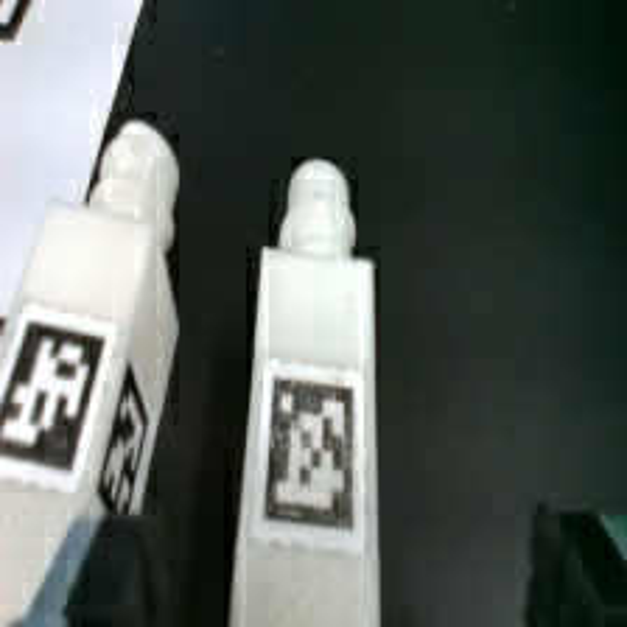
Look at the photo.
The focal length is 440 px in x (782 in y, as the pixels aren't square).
Question: Camera-to-point 225,337 range? Answer in a sentence.
Answer: I'd estimate 14.6 centimetres.

Question: How far away does point 202,365 sit from the point where this was shot? Answer in a sentence.
Answer: It's roughly 14.2 centimetres from the lens.

Question: Is there a leg in view?
Answer: yes

